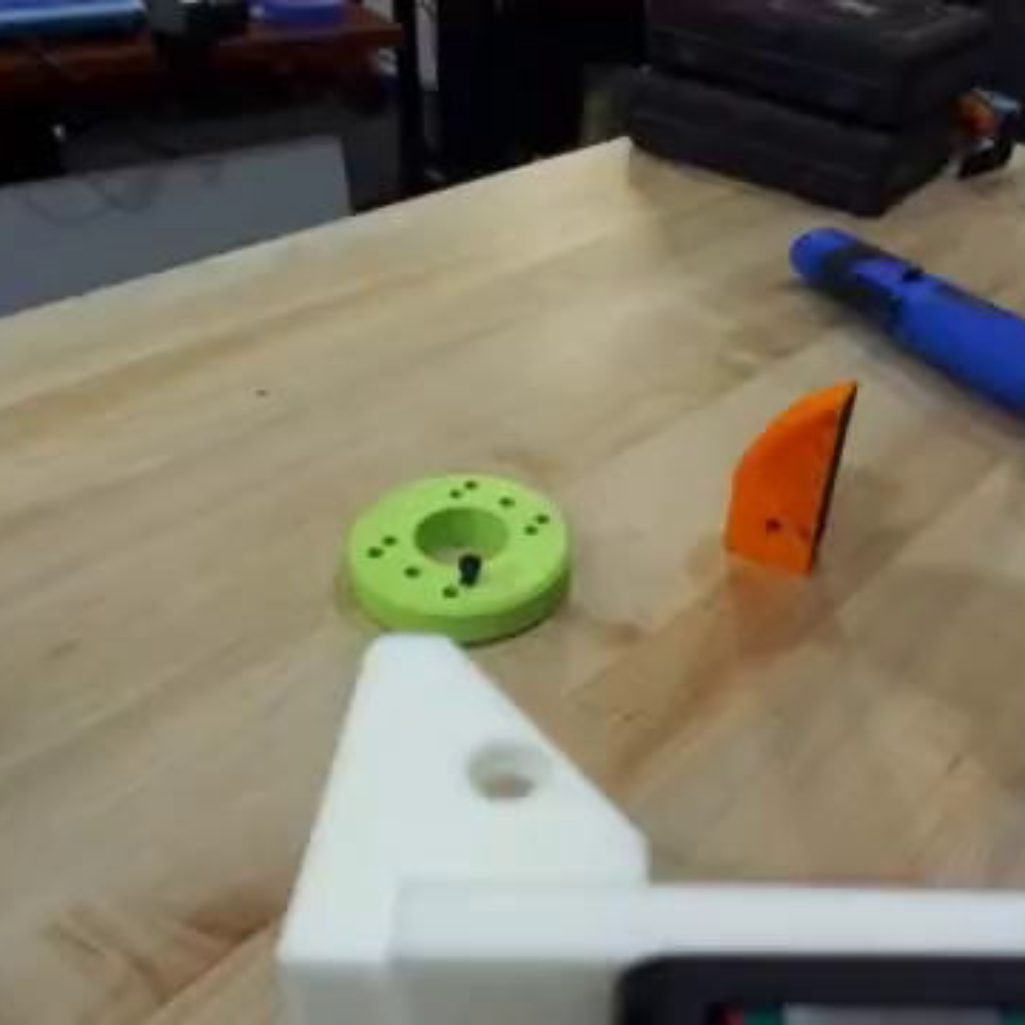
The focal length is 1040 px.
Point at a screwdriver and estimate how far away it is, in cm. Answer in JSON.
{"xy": [952, 328], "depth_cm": 57.7}
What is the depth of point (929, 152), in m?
0.829
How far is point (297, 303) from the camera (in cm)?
60.9
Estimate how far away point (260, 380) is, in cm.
53.7
